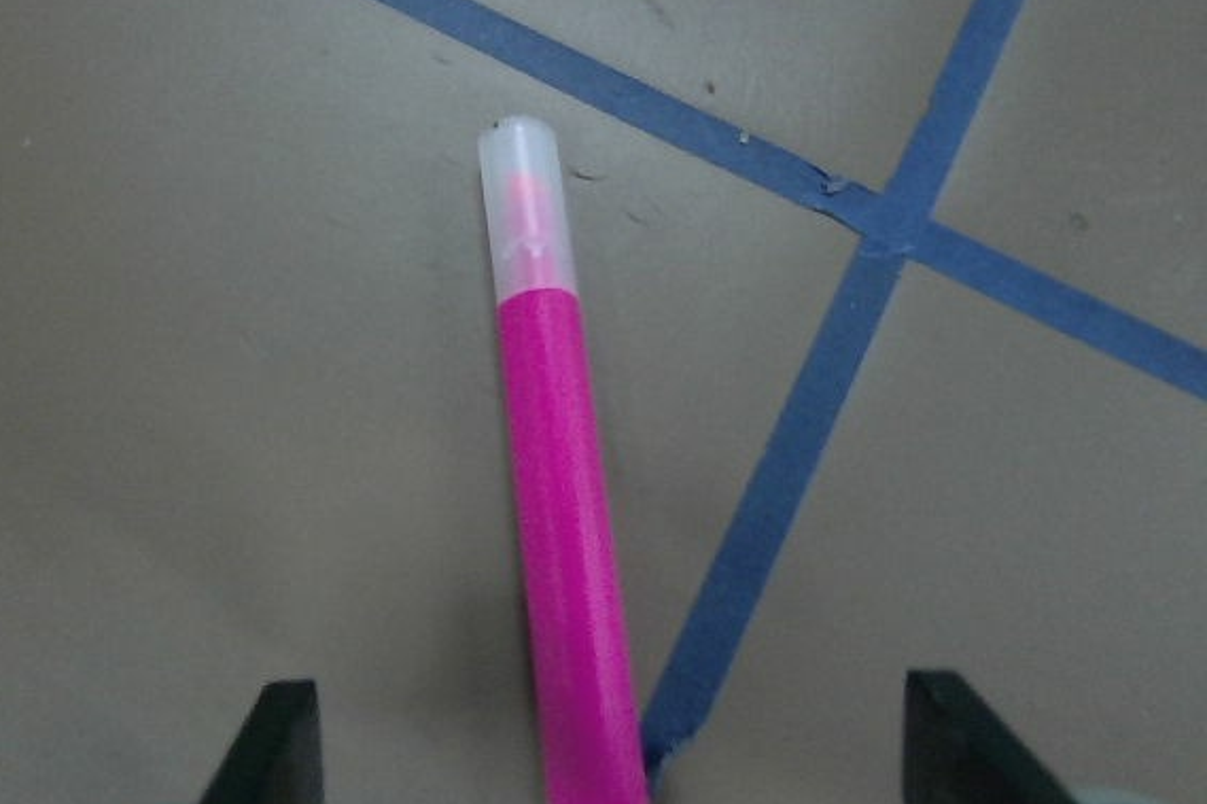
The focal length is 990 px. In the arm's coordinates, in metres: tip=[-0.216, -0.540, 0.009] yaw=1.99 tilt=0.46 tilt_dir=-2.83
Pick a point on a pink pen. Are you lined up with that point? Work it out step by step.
Pink pen: pixel (582, 671)
Where the gripper would land: (605, 703)
Gap right in the picture ≈ -0.003 m
Gap up in the picture ≈ 0.005 m
Picture right, in the arm's axes = (cos(yaw), sin(yaw)) = (cos(1.99), sin(1.99)) = (-0.407, 0.913)
Picture up, in the arm's axes = (-sin(yaw), cos(yaw)) = (-0.913, -0.407)
Move = gap right * picture right + gap up * picture up = -0.003 * (-0.407, 0.913) + 0.005 * (-0.913, -0.407) = (-0.003, -0.005) m
New position = tip + move = (-0.216, -0.540) + (-0.003, -0.005) = (-0.219, -0.545) m
Distance to move = sqrt((-0.003)^2 + (-0.005)^2) = 0.006 m
Lined up (within 0.02 m)? 0.006 < 0.02, so yes
